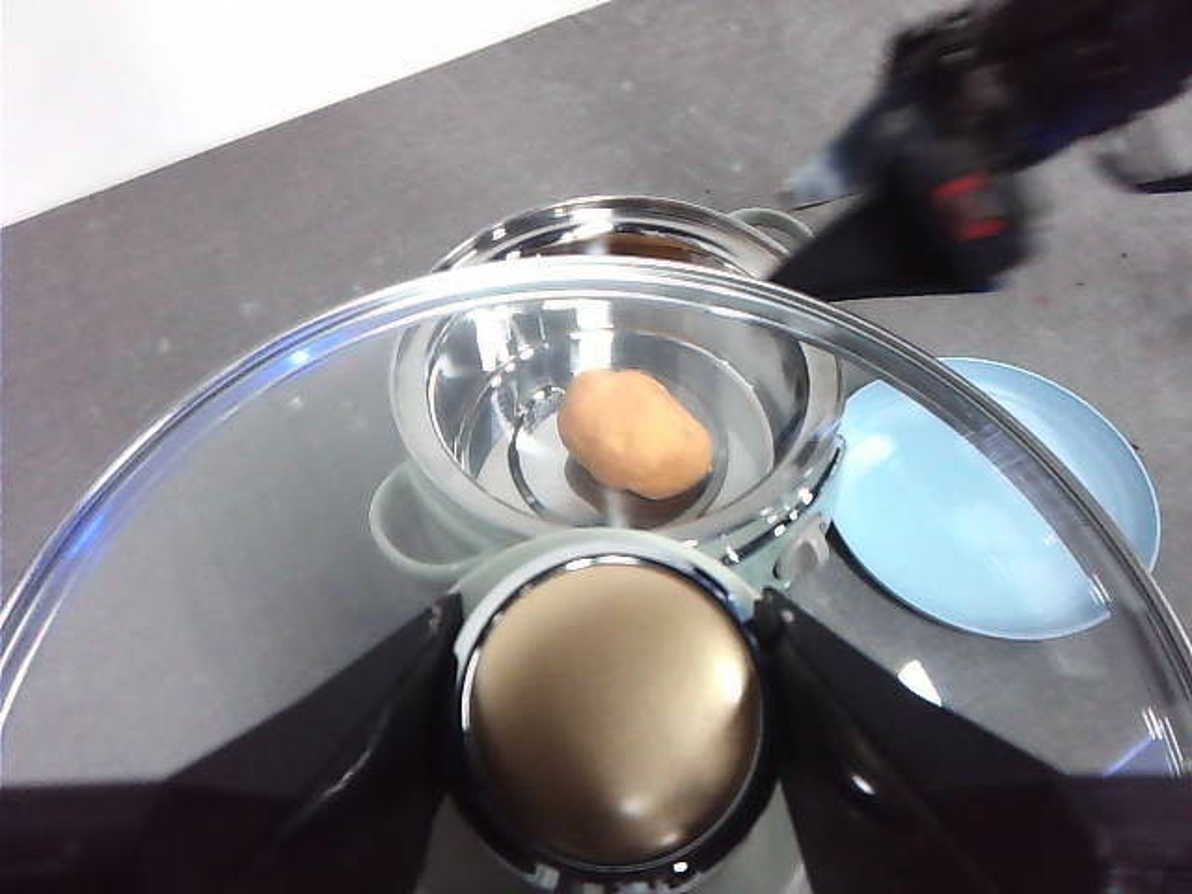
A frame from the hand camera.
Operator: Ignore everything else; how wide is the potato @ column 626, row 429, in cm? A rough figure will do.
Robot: A gripper closing on the potato @ column 626, row 429 needs an opening of about 6cm.
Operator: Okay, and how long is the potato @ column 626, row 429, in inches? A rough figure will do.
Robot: End to end, the potato @ column 626, row 429 spans about 3in.
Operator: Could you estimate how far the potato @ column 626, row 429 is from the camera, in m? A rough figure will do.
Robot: From the lens, the potato @ column 626, row 429 is about 0.46m away.
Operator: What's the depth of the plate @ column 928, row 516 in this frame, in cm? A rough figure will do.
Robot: The depth of the plate @ column 928, row 516 is 53cm.
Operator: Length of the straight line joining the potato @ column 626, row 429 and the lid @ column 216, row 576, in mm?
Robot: The direct distance between the potato @ column 626, row 429 and the lid @ column 216, row 576 works out to 279mm.
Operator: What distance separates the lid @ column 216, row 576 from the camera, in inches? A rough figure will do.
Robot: Measured from the camera, the lid @ column 216, row 576 is 21in away.
